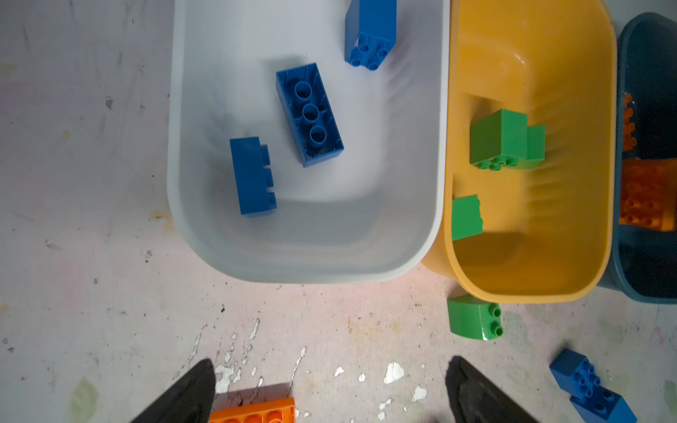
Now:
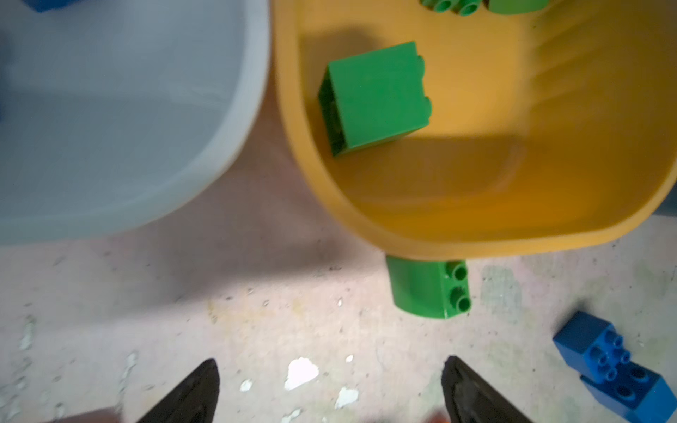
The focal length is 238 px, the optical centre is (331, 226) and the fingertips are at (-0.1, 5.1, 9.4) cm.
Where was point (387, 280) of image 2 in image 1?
[447, 315]
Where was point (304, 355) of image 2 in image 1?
[396, 360]
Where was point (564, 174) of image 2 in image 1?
[549, 259]
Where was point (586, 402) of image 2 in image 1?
[576, 420]
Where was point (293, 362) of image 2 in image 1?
[390, 365]
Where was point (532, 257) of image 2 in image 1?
[532, 308]
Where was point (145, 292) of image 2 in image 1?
[317, 310]
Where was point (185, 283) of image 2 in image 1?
[338, 306]
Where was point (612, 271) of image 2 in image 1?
[584, 322]
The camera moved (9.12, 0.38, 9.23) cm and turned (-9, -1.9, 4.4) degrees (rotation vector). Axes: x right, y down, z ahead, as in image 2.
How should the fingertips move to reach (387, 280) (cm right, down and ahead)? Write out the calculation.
Match in image 1: (447, 315)
Lens distortion: small
Corrected for the turn = (447, 315) rotated by (9, 1.9, -4.4) degrees = (457, 267)
Disparity in x = 457 - 387 = 70 px
Pixels from centre = 457 - 331 = 126 px
Depth = (focal length * move right - pixels from centre * move ahead) / disparity = (238 * 9.12 - 126 * 9.23) / 70 = (2170.56 - 1162.98) / 70 = 1007.58 / 70 = 14.4 cm
Right of the camera ~ 3.4 cm
Down from the camera ~ 3.0 cm
Offset = (right, down, depth) - fingertips = (3.4, 3.0, 14.4) - (-0.1, 5.1, 9.4) = (3.5, -2.1, 5.0) cm
Between the fingers? no
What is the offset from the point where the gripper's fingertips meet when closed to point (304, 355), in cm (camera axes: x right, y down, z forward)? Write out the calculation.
Match in image 1: (396, 360)
Lens distortion: small
Corrected for the turn = (396, 360) rotated by (9, 1.9, -4.4) degrees = (408, 310)
Disparity in x = 408 - 304 = 104 px
Pixels from centre = 408 - 331 = 77 px
Depth = (focal length * move right - pixels from centre * move ahead) / disparity = (238 * 9.12 - 77 * 9.23) / 104 = (2170.56 - 710.71) / 104 = 1459.85 / 104 = 14.0 cm
Right of the camera ~ -1.6 cm
Down from the camera ~ 7.0 cm
Offset = (right, down, depth) - fingertips = (-1.6, 7.0, 14.0) - (-0.1, 5.1, 9.4) = (-1.5, 1.9, 4.6) cm
Between the fingers? no
